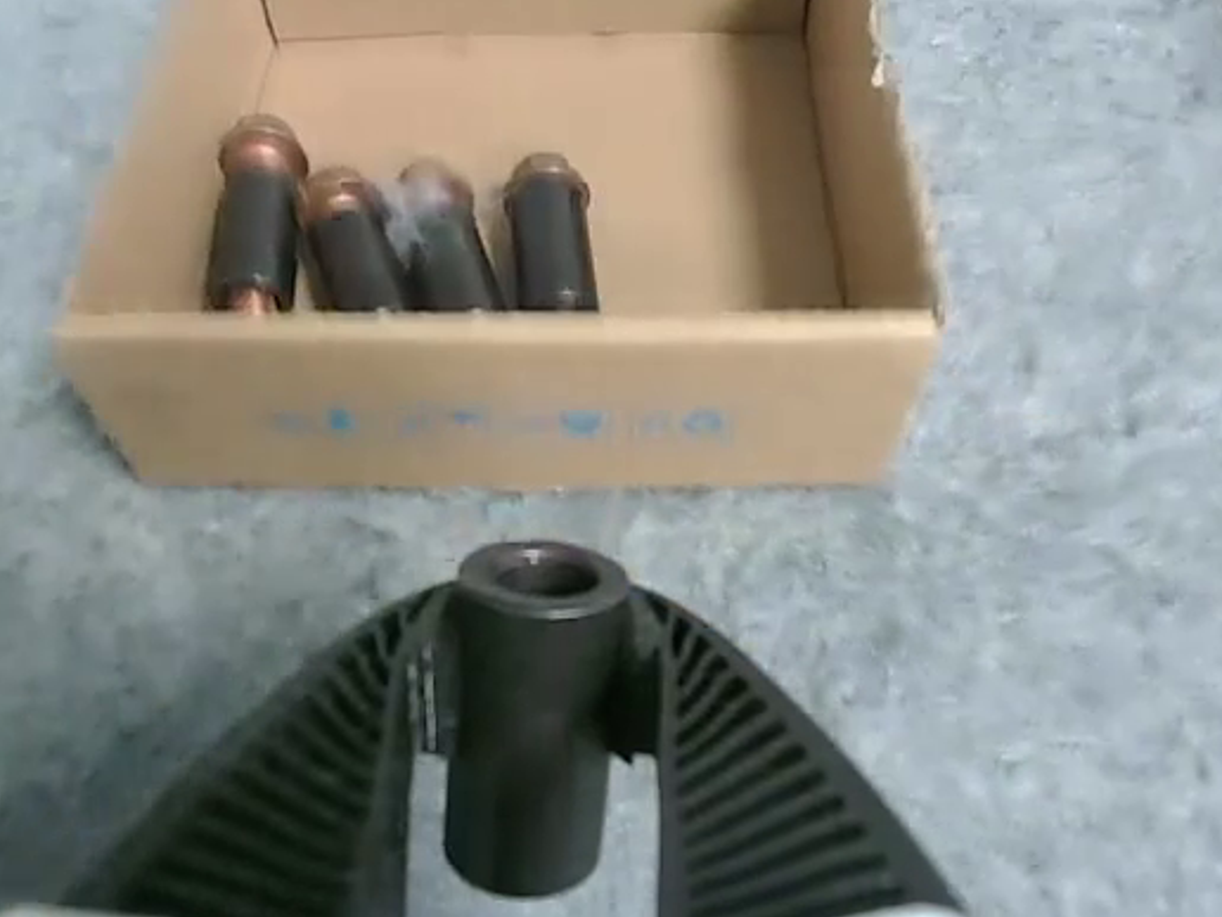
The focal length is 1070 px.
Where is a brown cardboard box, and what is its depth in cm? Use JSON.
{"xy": [654, 17], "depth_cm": 29.4}
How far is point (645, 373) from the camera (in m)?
0.183
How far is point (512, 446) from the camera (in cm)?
20.3
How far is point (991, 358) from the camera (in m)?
0.232
